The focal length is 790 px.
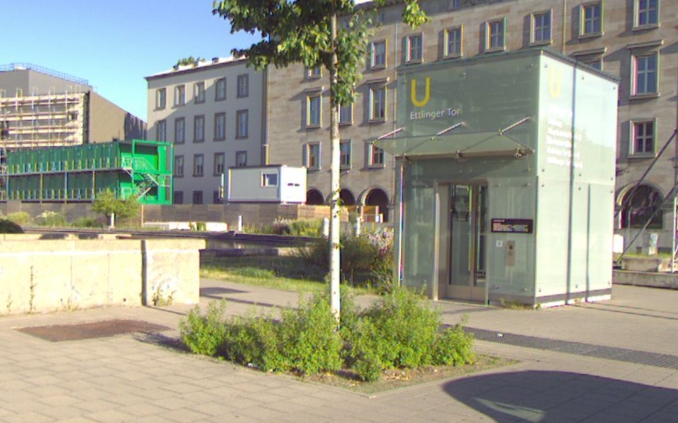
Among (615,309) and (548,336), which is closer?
(548,336)

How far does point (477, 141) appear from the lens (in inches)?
569

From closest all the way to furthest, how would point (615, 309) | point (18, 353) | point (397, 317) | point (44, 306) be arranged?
1. point (18, 353)
2. point (397, 317)
3. point (44, 306)
4. point (615, 309)

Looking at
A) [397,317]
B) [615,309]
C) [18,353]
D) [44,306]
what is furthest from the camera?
[615,309]

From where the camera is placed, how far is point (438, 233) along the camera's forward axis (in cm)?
1524

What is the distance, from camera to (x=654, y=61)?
62343 millimetres

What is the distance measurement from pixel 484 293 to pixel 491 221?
4.62 feet

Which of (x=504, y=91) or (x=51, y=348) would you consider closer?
(x=51, y=348)

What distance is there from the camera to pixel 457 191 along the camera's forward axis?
1603cm

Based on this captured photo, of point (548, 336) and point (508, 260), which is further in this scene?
point (508, 260)

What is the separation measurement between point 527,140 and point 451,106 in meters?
1.65

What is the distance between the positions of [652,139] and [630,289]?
141 feet

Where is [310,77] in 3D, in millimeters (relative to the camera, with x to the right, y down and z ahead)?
(-2785, -12067, 75518)

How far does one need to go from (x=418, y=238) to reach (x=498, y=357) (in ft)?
21.6

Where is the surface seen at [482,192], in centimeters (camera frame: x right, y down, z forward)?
(280, -37, 1689)

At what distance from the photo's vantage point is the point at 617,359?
29.0 feet

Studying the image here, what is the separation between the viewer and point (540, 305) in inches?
556

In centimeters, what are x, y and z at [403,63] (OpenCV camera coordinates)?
(117, -272, 1571)

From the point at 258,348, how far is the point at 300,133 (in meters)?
69.4

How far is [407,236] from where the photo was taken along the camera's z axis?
1562 centimetres

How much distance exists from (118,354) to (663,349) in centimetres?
610

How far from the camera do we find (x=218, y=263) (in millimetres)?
19547

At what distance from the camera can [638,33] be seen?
5833 centimetres
